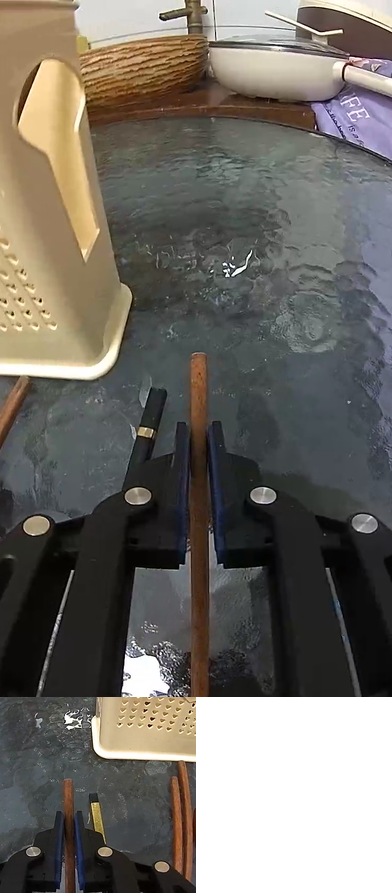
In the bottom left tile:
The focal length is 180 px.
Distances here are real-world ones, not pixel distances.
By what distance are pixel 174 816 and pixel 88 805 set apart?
0.071m

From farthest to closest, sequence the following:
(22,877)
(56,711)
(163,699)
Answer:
(56,711) → (163,699) → (22,877)

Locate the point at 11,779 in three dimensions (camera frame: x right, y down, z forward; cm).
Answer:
(-7.3, -1.2, 14.5)

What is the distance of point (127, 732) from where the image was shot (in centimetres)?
14.4

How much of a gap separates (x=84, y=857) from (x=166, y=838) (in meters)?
0.083

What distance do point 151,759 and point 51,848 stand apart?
0.420ft

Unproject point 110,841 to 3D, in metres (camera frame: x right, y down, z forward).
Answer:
(0.010, 0.034, 0.131)

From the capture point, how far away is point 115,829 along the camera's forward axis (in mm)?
136

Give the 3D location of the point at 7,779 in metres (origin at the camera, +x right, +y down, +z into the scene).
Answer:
(-0.078, -0.012, 0.145)

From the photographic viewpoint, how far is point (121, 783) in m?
0.157

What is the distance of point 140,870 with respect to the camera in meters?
0.077

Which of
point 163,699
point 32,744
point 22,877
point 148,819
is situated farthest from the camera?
point 32,744

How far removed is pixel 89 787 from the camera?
0.495 ft

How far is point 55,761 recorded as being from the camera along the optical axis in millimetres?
160

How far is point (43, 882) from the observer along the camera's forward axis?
65 millimetres

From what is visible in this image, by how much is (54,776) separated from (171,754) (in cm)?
11.6

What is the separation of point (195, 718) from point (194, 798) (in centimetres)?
7.2

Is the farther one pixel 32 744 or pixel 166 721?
pixel 32 744

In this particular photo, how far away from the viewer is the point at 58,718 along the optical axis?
19.0 cm

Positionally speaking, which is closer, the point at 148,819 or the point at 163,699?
the point at 163,699

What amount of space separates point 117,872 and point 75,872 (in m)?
0.055

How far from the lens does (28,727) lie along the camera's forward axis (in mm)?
179

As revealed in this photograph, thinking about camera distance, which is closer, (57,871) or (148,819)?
(57,871)
